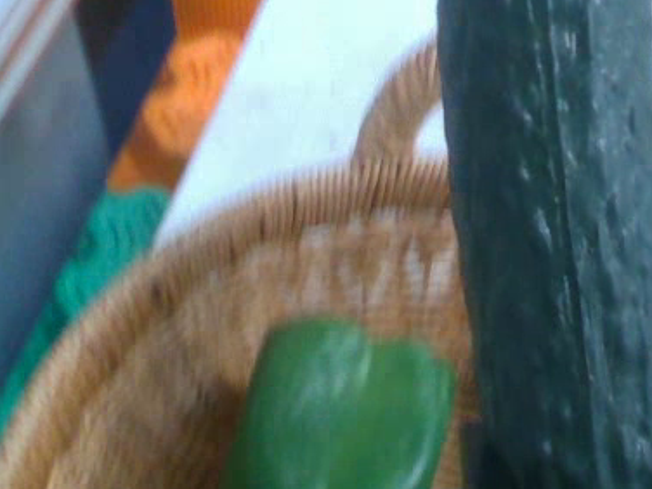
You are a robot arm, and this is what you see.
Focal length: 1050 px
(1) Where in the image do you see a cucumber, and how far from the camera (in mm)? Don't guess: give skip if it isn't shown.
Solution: (x=559, y=234), 142 millimeters
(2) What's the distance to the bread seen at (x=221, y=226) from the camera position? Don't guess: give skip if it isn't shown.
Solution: skip
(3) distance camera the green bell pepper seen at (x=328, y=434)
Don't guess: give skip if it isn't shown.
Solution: ~308 millimeters
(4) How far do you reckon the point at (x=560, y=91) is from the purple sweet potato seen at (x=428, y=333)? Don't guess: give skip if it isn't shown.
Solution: skip
